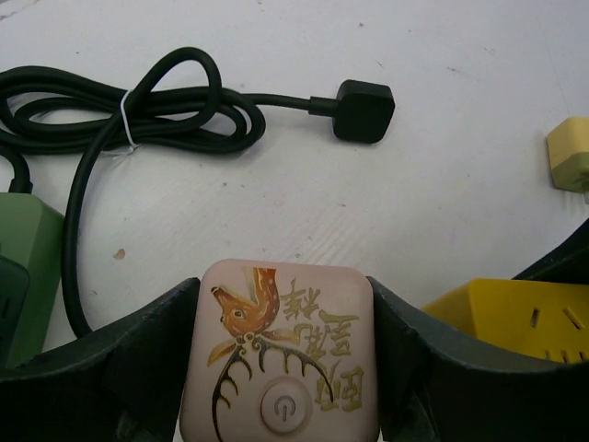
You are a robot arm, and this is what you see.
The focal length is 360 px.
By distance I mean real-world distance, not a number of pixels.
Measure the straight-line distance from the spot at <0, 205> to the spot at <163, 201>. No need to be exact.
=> Looks like 76 millimeters.
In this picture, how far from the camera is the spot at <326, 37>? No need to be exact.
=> 277 millimeters, roughly.
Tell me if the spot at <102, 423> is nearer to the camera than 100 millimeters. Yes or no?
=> yes
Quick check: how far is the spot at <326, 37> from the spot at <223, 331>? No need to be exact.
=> It comes to 252 millimeters.
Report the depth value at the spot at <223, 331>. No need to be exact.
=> About 100 millimeters from the camera.
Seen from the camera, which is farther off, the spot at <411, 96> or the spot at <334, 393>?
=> My answer is the spot at <411, 96>.
